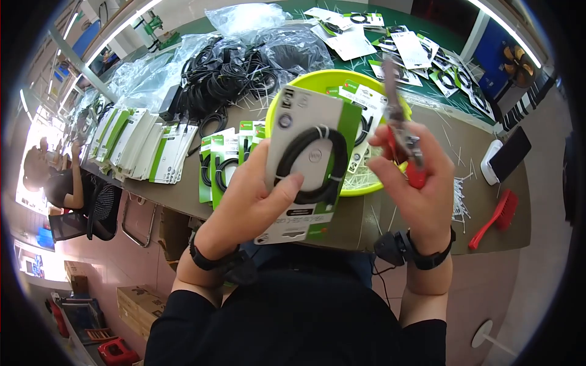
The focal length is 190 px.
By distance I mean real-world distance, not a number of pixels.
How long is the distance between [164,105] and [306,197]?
60.5 cm

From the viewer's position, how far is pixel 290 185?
6.60 inches

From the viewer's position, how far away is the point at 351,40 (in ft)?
1.653

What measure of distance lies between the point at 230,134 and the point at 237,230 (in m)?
0.322

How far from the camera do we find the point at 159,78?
536 millimetres

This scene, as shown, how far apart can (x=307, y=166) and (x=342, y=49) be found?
530 mm

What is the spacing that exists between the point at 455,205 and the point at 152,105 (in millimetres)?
902

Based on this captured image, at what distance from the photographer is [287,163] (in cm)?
17.3

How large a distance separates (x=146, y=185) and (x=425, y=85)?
3.113 feet

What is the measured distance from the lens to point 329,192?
20.9cm

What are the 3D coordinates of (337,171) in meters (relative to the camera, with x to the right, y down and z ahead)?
(0.050, -0.009, 0.203)

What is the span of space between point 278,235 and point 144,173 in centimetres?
47.9

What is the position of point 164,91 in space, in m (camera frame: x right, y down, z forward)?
(-0.502, -0.344, 0.553)

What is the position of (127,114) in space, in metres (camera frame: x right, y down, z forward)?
(-0.497, -0.196, 0.378)

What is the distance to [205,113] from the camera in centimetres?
47.4

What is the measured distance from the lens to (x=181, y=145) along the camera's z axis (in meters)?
0.464

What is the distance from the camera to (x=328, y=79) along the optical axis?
0.369m

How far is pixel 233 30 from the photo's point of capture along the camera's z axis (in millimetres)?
575
